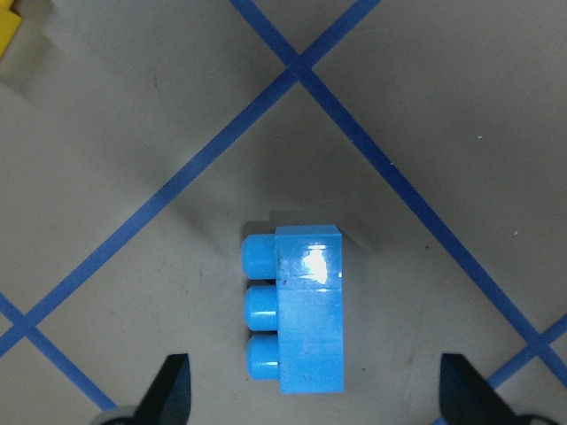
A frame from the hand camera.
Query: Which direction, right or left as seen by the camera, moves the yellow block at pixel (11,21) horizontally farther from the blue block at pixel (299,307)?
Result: Left
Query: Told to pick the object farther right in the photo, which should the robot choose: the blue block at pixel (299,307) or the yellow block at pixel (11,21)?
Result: The blue block
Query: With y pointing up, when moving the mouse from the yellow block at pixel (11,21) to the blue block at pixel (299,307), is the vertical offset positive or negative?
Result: Negative
